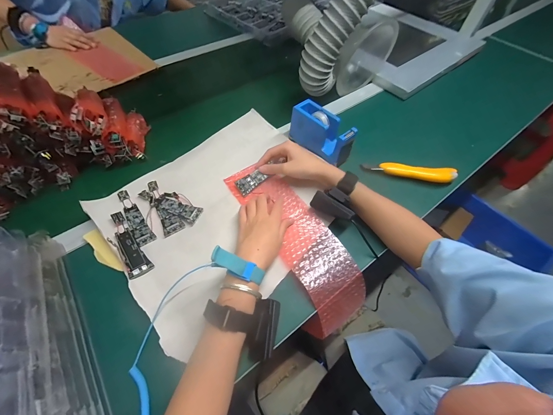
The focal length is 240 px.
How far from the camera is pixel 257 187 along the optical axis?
1.492 feet

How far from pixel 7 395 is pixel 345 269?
38.5cm

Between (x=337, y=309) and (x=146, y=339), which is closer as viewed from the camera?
(x=146, y=339)

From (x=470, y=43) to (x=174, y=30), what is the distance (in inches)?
49.28

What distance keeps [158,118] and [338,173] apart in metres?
0.588

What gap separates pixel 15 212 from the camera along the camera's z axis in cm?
42.4

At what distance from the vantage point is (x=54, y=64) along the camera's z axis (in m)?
0.684

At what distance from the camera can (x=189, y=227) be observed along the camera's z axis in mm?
407

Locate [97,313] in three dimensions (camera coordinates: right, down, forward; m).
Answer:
(-0.250, 0.147, 0.336)

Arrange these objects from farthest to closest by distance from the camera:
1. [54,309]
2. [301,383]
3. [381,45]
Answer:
[381,45]
[301,383]
[54,309]

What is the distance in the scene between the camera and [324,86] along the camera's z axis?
1.734ft

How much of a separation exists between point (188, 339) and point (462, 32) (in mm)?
1129

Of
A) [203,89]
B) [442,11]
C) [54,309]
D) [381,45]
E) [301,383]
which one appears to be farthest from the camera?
[442,11]

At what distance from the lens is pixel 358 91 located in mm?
706

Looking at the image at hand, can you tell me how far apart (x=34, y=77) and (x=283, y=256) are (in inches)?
19.73

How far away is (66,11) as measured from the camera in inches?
30.57

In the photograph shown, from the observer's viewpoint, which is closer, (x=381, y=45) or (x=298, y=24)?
(x=298, y=24)

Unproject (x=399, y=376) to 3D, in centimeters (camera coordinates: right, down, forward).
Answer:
(20.3, 28.0, 39.9)

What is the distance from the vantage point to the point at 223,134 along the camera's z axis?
1.687ft

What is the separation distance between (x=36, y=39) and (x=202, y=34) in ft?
2.475

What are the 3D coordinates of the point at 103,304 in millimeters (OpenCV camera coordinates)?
(-247, 138, 344)

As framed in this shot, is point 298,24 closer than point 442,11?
Yes

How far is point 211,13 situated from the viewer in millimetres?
866
